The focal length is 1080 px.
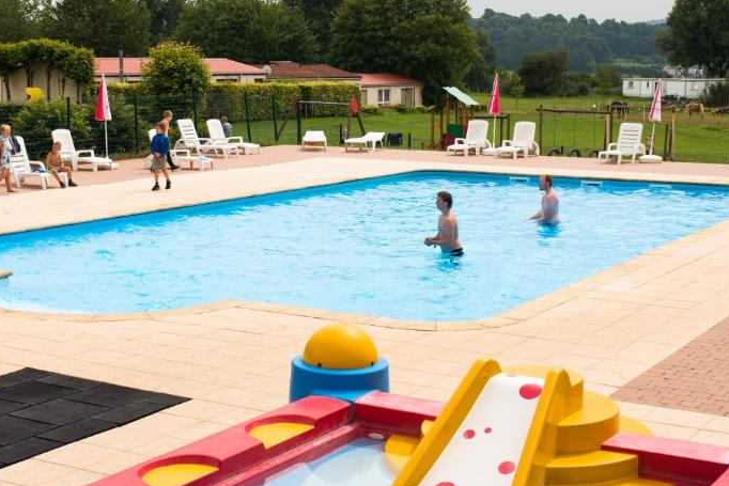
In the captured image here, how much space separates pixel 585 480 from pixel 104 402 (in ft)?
11.0

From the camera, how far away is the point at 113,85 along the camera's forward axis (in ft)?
160

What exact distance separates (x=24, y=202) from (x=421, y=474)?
48.8 ft

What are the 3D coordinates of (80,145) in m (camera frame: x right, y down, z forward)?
(-7.13, -2.44, 27.05)

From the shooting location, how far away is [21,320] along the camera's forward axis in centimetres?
976

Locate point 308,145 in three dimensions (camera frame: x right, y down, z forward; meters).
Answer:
(-1.61, -2.79, 31.05)

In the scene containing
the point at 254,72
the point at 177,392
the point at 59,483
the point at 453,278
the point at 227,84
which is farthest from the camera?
the point at 254,72

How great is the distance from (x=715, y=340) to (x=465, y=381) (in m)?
3.86

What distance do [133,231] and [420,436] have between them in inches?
478

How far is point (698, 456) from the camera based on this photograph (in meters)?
5.67

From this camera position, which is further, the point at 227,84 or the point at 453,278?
the point at 227,84

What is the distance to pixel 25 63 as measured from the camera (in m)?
53.6

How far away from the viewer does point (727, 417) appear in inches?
275

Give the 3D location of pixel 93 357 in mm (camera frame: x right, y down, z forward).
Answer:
(-2159, 911, 8553)

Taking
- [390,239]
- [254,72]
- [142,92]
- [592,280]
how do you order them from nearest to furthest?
[592,280]
[390,239]
[142,92]
[254,72]

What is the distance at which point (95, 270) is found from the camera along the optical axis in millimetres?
14992

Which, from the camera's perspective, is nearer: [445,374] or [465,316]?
[445,374]

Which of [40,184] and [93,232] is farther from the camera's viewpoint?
[40,184]

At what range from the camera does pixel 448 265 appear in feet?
51.5

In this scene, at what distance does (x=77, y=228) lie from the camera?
17125 mm

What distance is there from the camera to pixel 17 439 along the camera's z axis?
6555 mm

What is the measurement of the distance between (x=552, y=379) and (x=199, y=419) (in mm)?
2370

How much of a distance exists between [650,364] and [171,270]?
28.4ft
